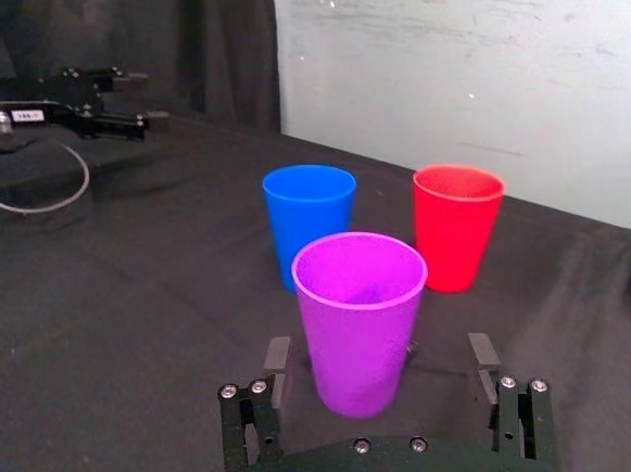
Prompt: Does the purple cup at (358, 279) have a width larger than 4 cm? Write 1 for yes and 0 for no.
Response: 1

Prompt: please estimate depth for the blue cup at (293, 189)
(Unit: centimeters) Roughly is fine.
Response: About 32 cm

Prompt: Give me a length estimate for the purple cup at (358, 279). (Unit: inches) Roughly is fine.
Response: About 4 in

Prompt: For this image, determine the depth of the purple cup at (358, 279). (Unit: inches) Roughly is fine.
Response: About 10 in

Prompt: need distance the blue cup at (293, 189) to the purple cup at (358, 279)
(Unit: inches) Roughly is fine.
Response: About 4 in

